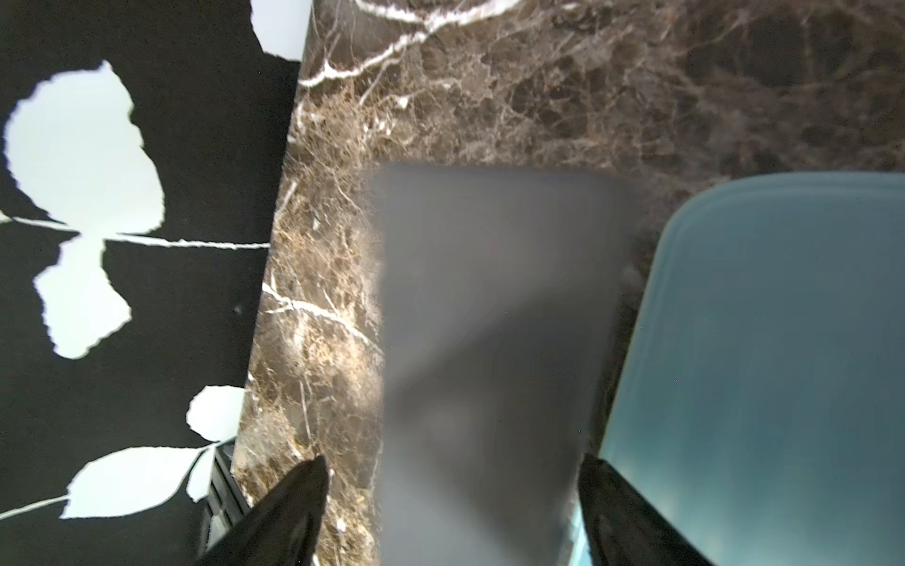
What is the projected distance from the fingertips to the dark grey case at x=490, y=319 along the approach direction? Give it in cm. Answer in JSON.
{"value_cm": 6.3}
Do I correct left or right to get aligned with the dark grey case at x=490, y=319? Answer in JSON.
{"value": "right"}
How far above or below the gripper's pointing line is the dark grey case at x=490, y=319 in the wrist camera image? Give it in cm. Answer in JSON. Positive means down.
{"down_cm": -1.2}
